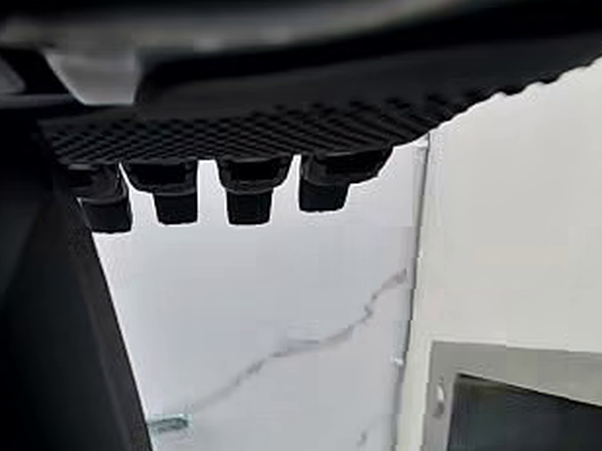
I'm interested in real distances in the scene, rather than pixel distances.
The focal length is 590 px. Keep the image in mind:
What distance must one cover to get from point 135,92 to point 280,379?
54.2 centimetres

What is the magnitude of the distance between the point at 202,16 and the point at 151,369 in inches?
22.05

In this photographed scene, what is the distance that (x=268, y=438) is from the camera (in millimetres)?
564

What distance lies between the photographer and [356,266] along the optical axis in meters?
0.599

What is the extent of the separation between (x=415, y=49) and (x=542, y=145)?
13.60 inches

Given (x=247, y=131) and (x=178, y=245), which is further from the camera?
(x=178, y=245)

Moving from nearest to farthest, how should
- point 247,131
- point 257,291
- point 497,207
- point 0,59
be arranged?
1. point 0,59
2. point 247,131
3. point 497,207
4. point 257,291

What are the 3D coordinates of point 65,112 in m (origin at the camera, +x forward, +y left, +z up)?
(0.062, 0.025, 0.012)

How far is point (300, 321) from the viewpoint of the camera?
58.6cm

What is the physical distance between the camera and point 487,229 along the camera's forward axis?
0.444 meters

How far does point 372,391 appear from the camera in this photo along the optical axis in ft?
1.897

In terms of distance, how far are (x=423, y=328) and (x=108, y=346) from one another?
0.519m

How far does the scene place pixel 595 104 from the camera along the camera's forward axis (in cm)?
32.6

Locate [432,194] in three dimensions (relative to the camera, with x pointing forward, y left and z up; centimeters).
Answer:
(60.7, -12.3, 2.7)

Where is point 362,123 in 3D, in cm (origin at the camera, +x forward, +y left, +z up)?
(7.9, -0.7, 1.2)

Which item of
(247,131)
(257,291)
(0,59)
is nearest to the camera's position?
(0,59)

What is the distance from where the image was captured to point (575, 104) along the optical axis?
346 millimetres

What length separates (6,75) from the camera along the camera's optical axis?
54 mm

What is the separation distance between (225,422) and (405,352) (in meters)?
0.190

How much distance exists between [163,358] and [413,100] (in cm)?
54.3

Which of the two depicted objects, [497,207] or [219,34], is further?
[497,207]

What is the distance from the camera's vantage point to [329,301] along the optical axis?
1.939ft

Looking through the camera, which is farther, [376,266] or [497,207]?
[376,266]
